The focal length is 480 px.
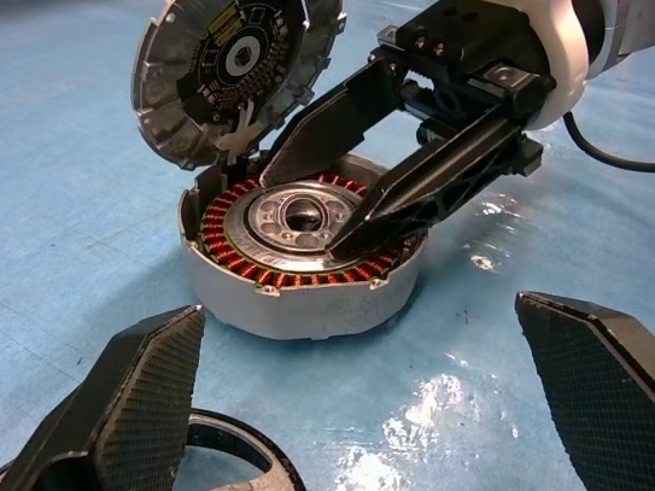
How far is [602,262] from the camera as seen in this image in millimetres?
226

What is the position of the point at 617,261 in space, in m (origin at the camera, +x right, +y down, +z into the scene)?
(0.138, 0.008, 0.227)

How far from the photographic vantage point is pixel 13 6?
435 mm

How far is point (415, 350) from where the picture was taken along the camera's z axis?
0.578ft

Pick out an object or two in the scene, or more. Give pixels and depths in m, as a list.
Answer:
- lid (237, 59): 0.166 m

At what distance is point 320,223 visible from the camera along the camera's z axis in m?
0.185

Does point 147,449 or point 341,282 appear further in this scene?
point 341,282

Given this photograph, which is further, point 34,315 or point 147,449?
point 34,315

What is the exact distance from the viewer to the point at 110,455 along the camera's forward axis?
6.3 centimetres

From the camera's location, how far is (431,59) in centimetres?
17.4

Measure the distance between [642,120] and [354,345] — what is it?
33.5 cm

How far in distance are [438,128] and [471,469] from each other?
12.5cm

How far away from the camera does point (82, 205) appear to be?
0.738ft

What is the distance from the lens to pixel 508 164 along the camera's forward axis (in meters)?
0.178

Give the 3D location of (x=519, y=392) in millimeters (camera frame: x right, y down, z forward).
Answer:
(67, 52, 166)

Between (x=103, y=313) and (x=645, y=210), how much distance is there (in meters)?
0.279

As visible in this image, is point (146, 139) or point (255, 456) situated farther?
point (146, 139)

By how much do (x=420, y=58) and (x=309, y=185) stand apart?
0.066m
